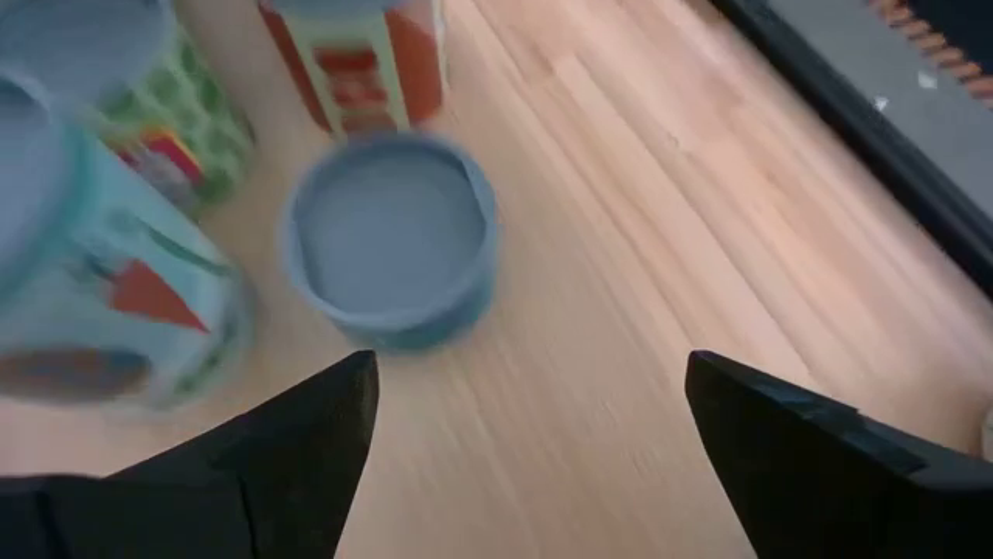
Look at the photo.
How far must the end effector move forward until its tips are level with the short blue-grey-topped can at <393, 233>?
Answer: roughly 1.9 inches
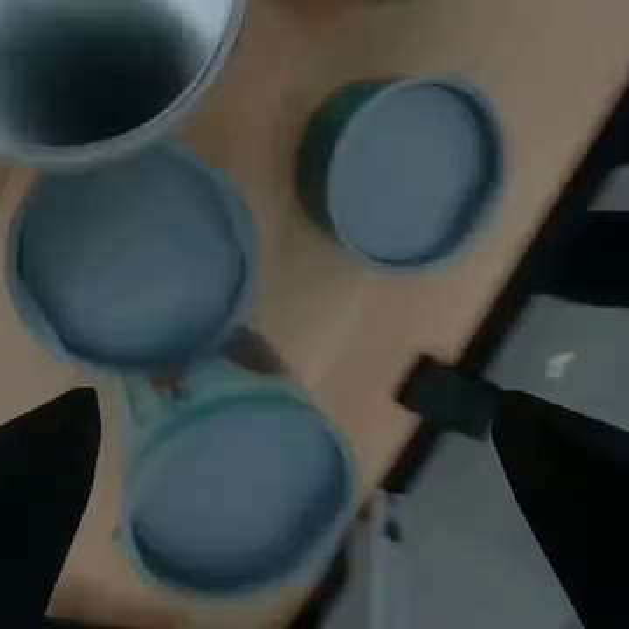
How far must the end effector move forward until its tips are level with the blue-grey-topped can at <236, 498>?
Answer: roughly 1.4 inches
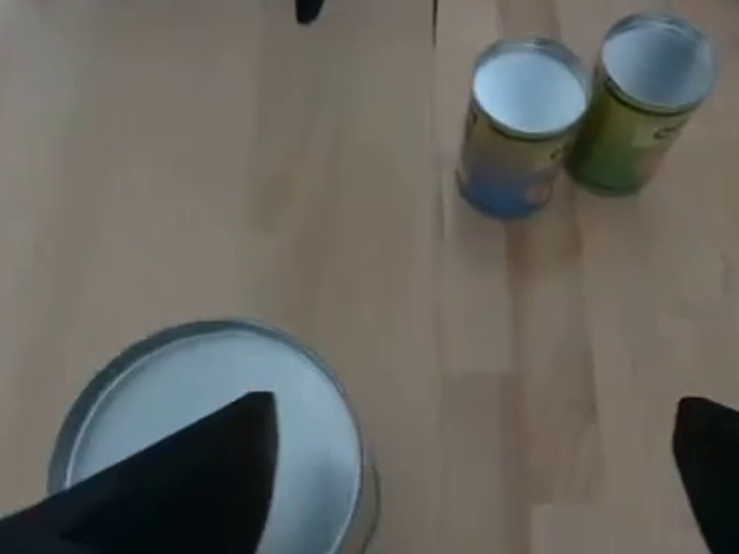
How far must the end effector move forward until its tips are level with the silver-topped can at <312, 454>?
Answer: roughly 1.3 inches
